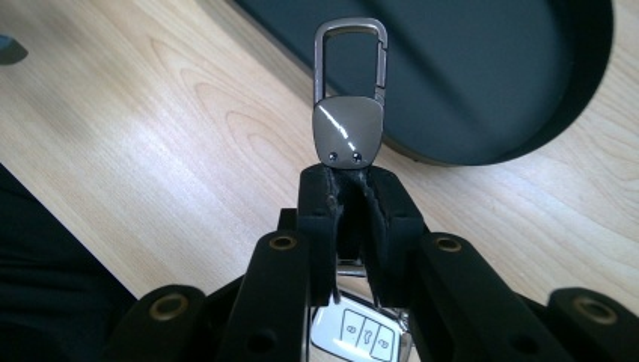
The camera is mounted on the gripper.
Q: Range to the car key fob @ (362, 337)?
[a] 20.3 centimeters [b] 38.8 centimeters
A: [a] 20.3 centimeters
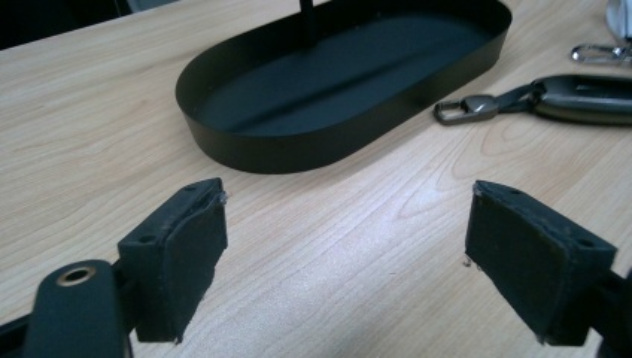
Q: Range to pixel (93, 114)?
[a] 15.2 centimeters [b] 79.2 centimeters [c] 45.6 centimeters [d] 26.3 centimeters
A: [d] 26.3 centimeters
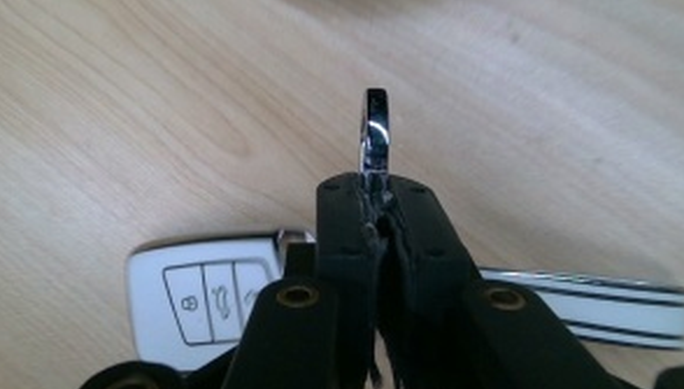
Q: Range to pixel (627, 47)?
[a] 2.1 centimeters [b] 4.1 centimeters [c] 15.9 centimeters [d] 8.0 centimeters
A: [c] 15.9 centimeters
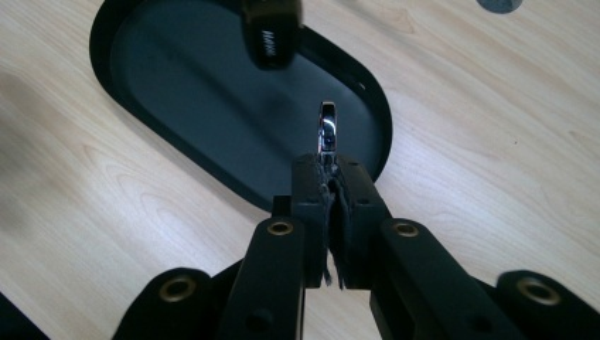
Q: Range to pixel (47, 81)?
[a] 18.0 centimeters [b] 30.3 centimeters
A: [b] 30.3 centimeters
